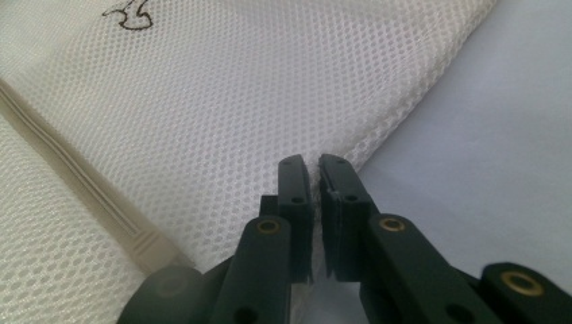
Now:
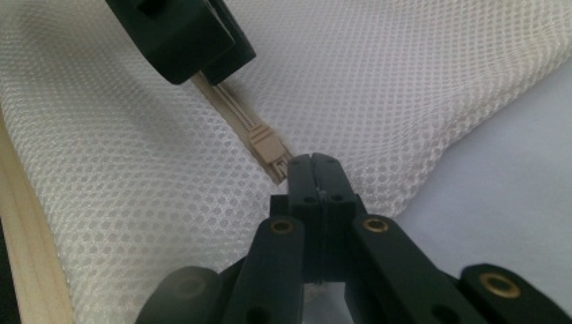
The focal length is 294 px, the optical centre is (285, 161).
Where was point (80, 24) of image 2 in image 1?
out of view
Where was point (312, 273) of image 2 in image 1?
on the gripper
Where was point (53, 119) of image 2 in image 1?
out of view
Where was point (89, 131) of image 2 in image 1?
out of view
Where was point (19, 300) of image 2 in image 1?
out of view
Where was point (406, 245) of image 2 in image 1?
on the gripper
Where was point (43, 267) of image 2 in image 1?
out of view
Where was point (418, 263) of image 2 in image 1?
on the gripper
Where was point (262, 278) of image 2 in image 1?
on the gripper
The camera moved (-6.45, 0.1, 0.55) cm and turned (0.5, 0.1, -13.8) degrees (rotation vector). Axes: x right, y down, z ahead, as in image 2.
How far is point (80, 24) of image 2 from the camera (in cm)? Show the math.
Same point in image 1: out of view, so can't triangulate
Estimated depth ≈ 16.3 cm
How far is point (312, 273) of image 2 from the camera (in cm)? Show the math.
Same point in image 1: it moves with the camera, so can't triangulate
Estimated depth ≈ 7.7 cm
